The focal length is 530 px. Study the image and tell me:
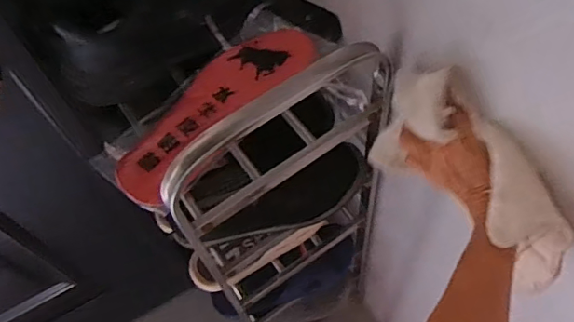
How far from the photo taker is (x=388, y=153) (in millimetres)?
549

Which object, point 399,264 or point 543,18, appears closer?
point 399,264

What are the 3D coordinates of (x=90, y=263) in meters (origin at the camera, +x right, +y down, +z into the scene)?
(-0.486, 0.255, 1.319)

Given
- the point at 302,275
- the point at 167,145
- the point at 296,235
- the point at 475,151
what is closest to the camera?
the point at 475,151

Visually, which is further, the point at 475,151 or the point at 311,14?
the point at 311,14

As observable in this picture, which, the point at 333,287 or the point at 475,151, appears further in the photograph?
the point at 333,287

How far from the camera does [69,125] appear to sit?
27.37 inches

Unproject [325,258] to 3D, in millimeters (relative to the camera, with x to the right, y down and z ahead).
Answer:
(68, 170, 931)

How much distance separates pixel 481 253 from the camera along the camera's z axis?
1.293ft

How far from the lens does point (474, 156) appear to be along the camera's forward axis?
1.400ft

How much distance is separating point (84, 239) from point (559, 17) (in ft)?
3.686

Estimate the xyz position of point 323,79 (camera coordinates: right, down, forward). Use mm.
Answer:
(34, -76, 496)

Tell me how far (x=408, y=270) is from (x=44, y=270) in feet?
2.077

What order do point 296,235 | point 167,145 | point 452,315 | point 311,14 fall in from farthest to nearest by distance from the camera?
point 296,235
point 311,14
point 167,145
point 452,315

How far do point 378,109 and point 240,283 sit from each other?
36.7cm

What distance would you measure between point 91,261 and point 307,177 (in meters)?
0.691

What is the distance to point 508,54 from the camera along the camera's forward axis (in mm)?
1017

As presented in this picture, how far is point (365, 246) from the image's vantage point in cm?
94.0

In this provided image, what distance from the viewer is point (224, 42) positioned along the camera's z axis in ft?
2.030

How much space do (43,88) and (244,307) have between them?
41.3 cm

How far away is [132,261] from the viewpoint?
4.648 feet

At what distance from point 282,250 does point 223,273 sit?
0.192 metres

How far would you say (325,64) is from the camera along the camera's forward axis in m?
0.493
